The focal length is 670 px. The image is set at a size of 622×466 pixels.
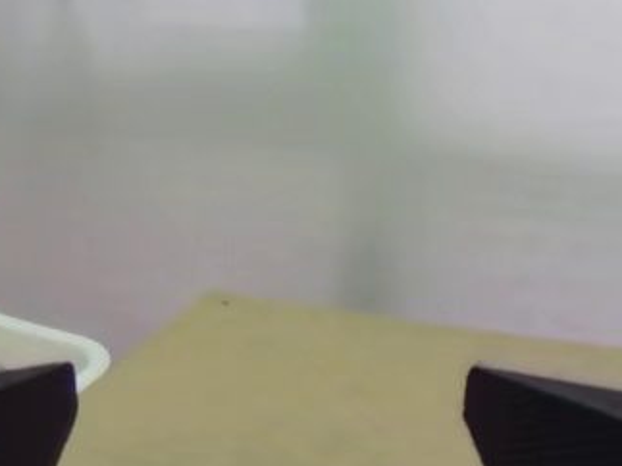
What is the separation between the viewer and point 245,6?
0.618 meters

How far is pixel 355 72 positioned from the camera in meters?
0.622

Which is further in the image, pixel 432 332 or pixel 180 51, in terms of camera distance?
pixel 180 51

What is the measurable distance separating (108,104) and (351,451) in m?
0.458

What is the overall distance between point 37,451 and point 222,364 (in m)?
0.382

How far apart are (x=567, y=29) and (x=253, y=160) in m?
0.334

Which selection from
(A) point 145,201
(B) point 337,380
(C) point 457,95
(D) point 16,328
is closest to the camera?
(B) point 337,380

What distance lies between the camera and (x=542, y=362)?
0.498 meters

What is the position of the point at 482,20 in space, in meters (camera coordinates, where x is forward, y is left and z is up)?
(0.590, -0.163, 0.199)

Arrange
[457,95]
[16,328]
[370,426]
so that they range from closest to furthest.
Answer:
[370,426] < [16,328] < [457,95]

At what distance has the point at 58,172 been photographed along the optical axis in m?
0.693

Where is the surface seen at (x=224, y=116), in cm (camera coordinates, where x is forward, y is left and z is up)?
(64.9, 8.5, 11.6)

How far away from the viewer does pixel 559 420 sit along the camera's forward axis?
3.22 inches

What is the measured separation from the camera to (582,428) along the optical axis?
0.251 feet

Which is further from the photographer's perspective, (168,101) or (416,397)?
(168,101)

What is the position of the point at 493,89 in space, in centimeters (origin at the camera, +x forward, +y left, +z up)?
(60.4, -17.4, 13.5)

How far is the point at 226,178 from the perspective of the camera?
0.665 metres

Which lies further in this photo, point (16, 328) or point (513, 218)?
point (513, 218)

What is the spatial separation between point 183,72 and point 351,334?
30.9 centimetres

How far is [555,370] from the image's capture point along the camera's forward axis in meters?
0.481

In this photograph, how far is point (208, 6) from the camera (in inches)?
24.51

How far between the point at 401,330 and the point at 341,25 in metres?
0.288

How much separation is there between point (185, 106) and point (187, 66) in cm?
4.1
